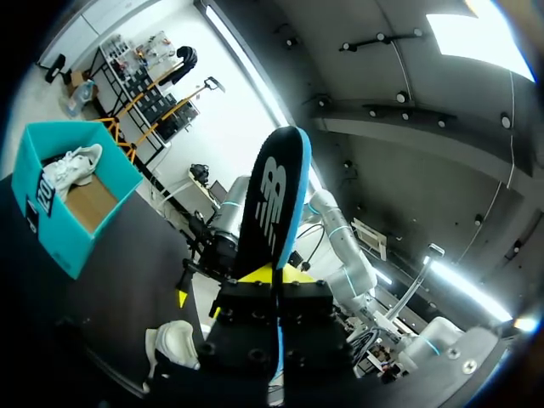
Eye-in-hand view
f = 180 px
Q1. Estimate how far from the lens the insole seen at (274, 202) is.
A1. Depth: 127 millimeters.

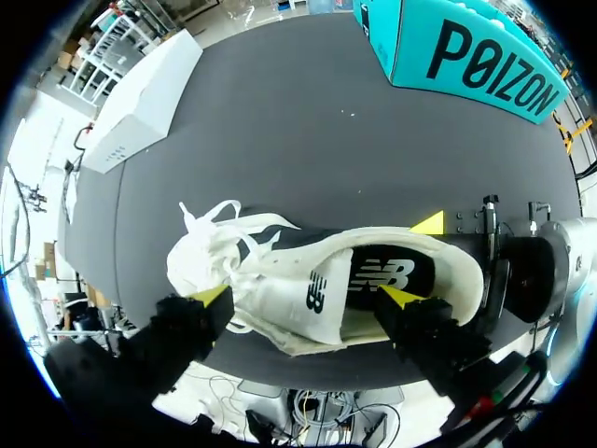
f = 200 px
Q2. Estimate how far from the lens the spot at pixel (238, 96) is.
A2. Depth: 259 millimeters.

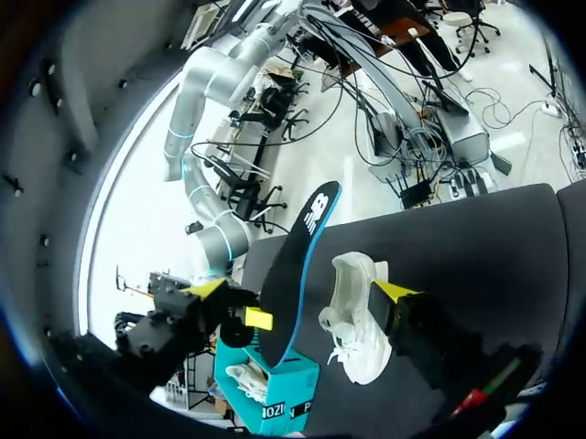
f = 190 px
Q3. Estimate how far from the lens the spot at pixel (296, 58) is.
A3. Depth: 4326 millimeters.

